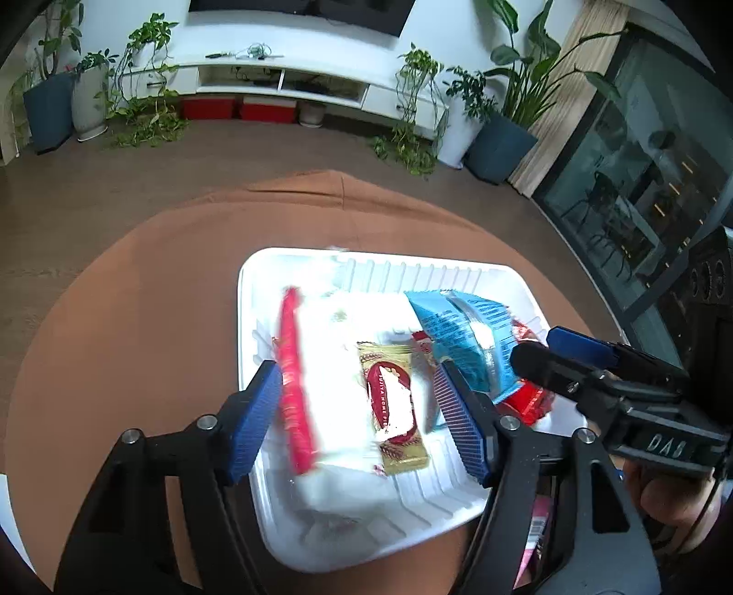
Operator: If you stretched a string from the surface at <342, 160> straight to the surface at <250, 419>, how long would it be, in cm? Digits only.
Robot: 172
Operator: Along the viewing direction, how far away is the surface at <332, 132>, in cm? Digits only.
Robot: 182
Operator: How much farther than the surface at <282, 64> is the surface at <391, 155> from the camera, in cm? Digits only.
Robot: 50
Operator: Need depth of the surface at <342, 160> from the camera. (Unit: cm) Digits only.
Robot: 157
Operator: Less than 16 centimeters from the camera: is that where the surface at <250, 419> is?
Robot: Yes
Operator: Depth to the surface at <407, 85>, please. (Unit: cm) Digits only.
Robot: 159
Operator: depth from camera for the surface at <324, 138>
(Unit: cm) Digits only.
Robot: 172
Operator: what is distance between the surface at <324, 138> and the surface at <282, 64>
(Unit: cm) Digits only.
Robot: 63
